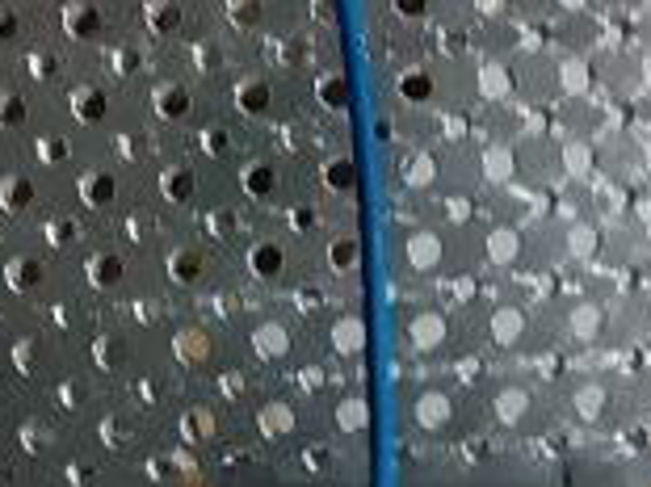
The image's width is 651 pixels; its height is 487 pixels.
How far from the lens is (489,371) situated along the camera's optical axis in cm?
31.2

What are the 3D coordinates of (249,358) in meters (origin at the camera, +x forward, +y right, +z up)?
(0.316, -0.019, -0.029)

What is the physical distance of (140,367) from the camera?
0.32 metres

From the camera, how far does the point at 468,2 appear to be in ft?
1.03

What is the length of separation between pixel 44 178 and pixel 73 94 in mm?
22

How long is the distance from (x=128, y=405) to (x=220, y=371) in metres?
0.03

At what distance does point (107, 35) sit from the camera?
0.32m

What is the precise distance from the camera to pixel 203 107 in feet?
1.04

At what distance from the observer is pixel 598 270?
311 mm

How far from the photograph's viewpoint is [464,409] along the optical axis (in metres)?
0.31

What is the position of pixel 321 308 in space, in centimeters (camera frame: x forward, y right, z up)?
(31.4, -0.1, -1.6)

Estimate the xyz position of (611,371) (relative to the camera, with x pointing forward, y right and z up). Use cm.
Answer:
(31.1, 7.1, -3.2)

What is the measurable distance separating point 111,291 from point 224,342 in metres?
0.03

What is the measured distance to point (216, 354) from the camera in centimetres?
31.6

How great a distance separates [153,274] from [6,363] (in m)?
0.04

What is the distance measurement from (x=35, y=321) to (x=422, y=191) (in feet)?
0.33

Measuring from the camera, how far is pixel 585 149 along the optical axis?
0.31m

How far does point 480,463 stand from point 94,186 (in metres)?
0.12
